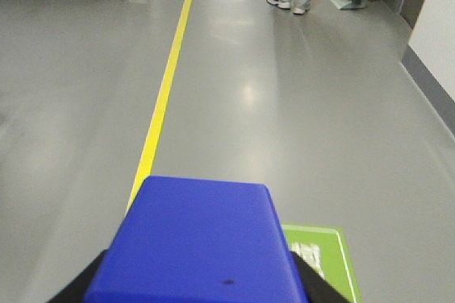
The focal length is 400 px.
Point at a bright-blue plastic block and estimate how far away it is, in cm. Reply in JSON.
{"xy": [196, 302], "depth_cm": 8.2}
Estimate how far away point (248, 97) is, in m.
2.19
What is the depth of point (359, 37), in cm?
292.7
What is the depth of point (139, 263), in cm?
9.4
